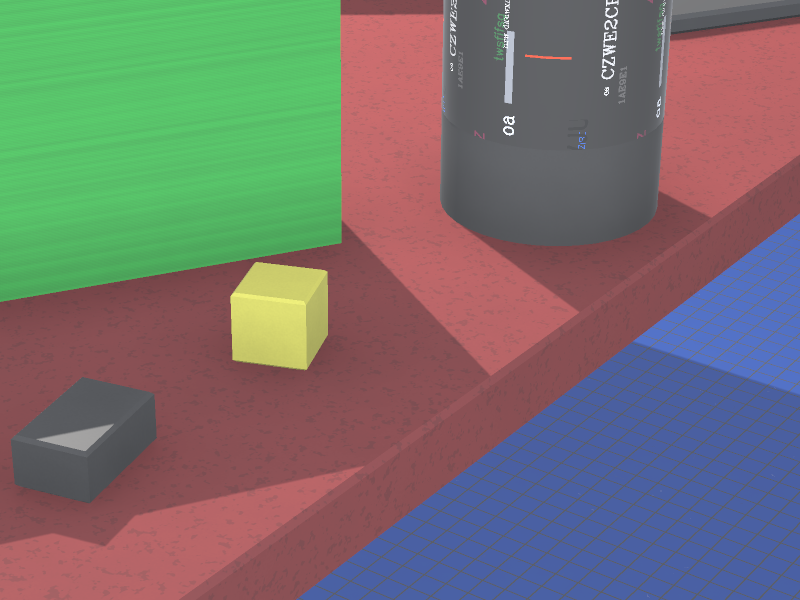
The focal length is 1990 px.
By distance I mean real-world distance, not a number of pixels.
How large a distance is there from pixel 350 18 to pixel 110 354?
36.5cm

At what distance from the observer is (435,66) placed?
0.944 m

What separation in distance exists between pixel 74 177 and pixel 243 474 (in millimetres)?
152

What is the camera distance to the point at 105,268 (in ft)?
2.403

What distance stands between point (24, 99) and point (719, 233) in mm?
283

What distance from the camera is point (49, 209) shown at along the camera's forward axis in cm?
71.3

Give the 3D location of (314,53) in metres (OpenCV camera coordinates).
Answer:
(-0.031, -0.090, 0.729)

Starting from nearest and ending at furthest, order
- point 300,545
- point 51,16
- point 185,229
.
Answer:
point 300,545
point 51,16
point 185,229

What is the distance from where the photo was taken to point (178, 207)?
73.4 cm

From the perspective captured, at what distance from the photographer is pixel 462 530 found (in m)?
1.726

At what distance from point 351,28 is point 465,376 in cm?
35.9

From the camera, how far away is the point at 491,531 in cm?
172.5

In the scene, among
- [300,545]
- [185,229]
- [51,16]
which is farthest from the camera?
[185,229]

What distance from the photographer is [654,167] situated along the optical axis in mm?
779

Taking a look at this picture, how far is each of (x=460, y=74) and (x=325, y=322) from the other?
4.89 inches

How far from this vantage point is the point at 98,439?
600 millimetres

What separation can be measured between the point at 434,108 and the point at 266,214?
0.169m

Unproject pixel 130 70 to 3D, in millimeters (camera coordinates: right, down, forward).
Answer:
(-95, -81, 703)

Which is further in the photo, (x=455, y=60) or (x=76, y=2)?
(x=455, y=60)

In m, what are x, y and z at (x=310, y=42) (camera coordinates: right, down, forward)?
(-0.033, -0.094, 0.726)

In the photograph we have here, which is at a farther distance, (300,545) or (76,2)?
(76,2)

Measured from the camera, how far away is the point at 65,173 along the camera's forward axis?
2.329ft
